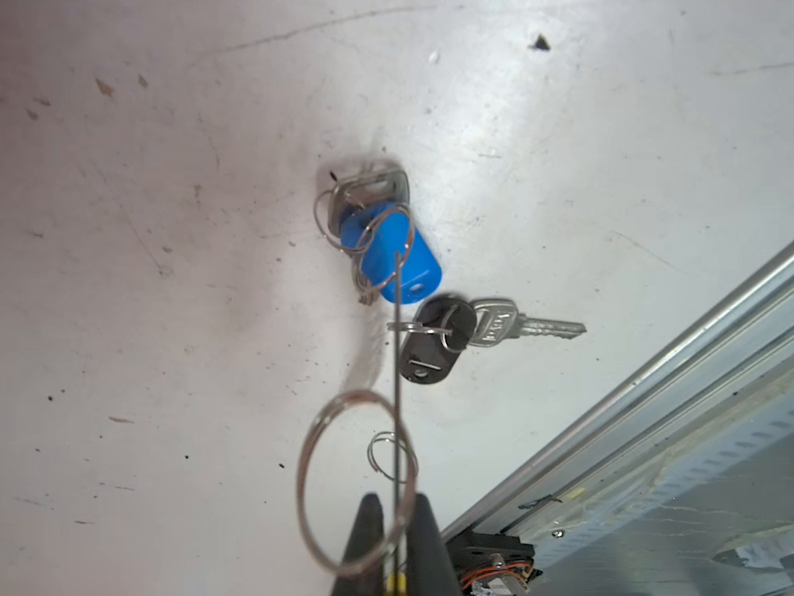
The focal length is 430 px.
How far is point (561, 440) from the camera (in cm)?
24.1
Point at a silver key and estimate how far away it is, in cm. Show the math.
Position in the image: (502, 324)
Opposite edges: (477, 323), (578, 323)
Apparent size = 578 − 477 = 101 px
True size ≈ 4.3 cm
Distance = focal length × true size ÷ apparent size = 430 × 4.3 ÷ 101 = 18.3 cm
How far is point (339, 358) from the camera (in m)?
0.179
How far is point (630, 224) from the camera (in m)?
0.145
